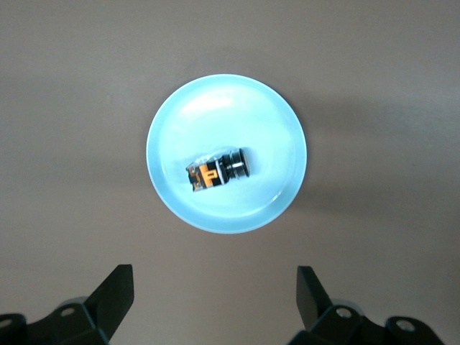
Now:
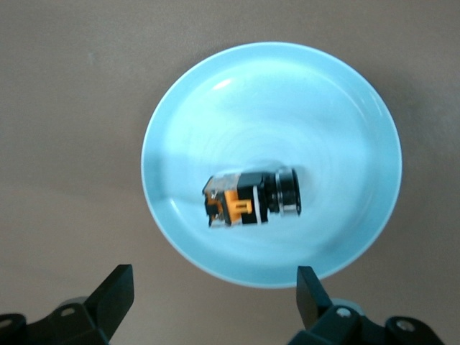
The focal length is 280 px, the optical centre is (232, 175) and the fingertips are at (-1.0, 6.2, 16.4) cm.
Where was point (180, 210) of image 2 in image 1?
[175, 189]
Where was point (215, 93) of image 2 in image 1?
[188, 109]
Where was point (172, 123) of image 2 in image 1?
[163, 130]
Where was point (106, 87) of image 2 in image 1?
[119, 114]
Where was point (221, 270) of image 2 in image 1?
[206, 224]
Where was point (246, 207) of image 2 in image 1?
[214, 174]
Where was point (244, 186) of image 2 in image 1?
[210, 161]
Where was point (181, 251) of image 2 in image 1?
[177, 214]
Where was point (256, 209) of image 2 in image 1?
[220, 175]
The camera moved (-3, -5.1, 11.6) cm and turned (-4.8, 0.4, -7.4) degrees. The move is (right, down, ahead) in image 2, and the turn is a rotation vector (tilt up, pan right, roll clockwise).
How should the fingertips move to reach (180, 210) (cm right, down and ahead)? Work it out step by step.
Same point in image 1: (175, 189)
Lens distortion: small
Without the rotation = (175, 189) rotated by (4.8, -0.4, 7.4) degrees = (173, 158)
Parallax in y = 158 - 210 = -52 px
Pixels from centre = 158 - 175 = -17 px
Depth = (focal length × move down - pixels from centre × move ahead) / parallax = (280 × (-5.1) - (-17) × 11.6) / (-52) = (-1428 - (-197.2)) / (-52) = -1230.8 / (-52) = 23.7 cm
Right of the camera = (x - centre x) × depth / focal length = (180 - 232) × 23.7 / 280 = -4.4 cm
Down from the camera = (y - centre y) × depth / focal length = (210 - 175) × 23.7 / 280 = 3.0 cm
Offset = (right, down, depth) - fingertips = (-4.4, 3.0, 23.7) - (-1.0, 6.2, 16.4) = (-3.4, -3.2, 7.3) cm
Between the fingers? no
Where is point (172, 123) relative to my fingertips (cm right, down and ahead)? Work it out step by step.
Same point in image 1: (163, 130)
Lens distortion: small
Without the rotation = (163, 130) rotated by (4.8, -0.4, 7.4) degrees = (168, 97)
Parallax in y = 97 - 123 = -26 px
Pixels from centre = 97 - 175 = -78 px
Depth = (focal length × move down - pixels from centre × move ahead) / parallax = (280 × (-5.1) - (-78) × 11.6) / (-26) = (-1428 - (-904.8)) / (-26) = -523.2 / (-26) = 20.1 cm
Right of the camera = (x - centre x) × depth / focal length = (172 - 232) × 20.1 / 280 = -4.3 cm
Down from the camera = (y - centre y) × depth / focal length = (123 - 175) × 20.1 / 280 = -3.7 cm
Offset = (right, down, depth) - fingertips = (-4.3, -3.7, 20.1) - (-1.0, 6.2, 16.4) = (-3.3, -9.9, 3.7) cm
Between the fingers? no
